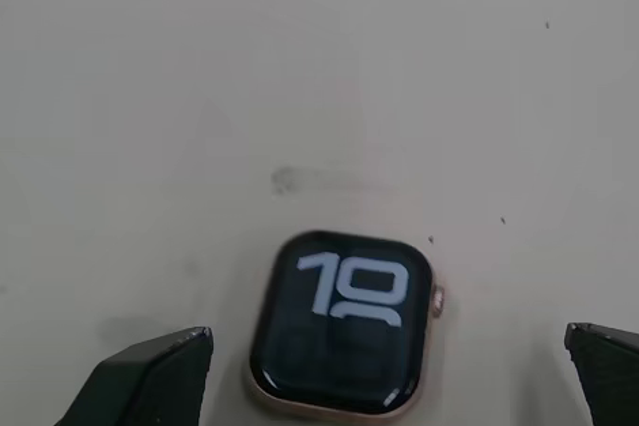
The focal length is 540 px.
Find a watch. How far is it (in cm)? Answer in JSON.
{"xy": [352, 302], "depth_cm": 11.5}
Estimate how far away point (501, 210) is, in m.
0.14
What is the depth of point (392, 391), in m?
0.11
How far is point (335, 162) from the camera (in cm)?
14.9
